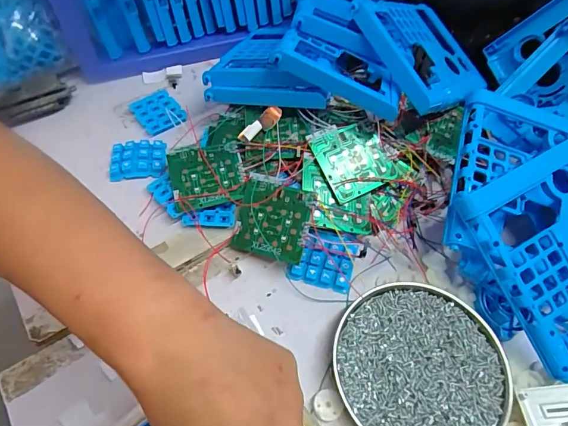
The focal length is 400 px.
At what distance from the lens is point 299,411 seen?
0.224 metres

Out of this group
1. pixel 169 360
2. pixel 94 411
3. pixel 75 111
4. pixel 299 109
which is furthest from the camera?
pixel 75 111

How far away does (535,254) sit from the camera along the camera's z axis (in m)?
0.333

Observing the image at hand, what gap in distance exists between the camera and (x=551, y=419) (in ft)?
1.005

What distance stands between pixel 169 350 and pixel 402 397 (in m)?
0.208

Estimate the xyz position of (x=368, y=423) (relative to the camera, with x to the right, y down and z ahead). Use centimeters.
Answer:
(6.4, 16.0, 30.6)

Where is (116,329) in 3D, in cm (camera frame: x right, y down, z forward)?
(-8.0, 5.6, 19.0)

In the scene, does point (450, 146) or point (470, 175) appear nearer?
point (470, 175)

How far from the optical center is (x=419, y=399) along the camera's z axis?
314 mm

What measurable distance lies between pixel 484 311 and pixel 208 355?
0.273 metres

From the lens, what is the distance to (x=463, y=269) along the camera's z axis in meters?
0.358

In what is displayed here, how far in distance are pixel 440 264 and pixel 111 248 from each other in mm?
304

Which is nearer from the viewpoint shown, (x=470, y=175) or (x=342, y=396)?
(x=342, y=396)

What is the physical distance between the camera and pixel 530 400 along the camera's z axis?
31.5 centimetres

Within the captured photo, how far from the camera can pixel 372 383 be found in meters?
0.330

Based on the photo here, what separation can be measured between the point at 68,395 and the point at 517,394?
1.162 ft

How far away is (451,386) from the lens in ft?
1.048

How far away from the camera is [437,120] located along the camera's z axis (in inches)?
17.20

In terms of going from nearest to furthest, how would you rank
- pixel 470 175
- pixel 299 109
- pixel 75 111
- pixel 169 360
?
pixel 169 360, pixel 470 175, pixel 299 109, pixel 75 111

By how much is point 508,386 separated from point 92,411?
32.4cm

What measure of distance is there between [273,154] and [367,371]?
219mm

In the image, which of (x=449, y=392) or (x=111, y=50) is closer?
(x=449, y=392)

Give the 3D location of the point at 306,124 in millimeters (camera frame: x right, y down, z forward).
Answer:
(24, -91, 421)
